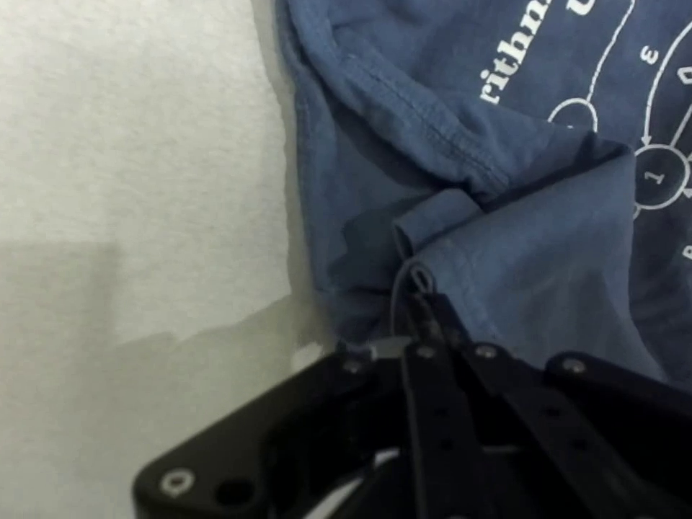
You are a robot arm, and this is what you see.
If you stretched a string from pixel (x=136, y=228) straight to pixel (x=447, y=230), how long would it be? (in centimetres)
11.7

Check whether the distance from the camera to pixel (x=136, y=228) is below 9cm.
No.

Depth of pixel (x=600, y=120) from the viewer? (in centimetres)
22.7

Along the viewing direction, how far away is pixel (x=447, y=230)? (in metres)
0.200

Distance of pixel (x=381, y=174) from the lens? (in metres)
0.203

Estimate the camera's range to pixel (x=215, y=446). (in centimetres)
9.3

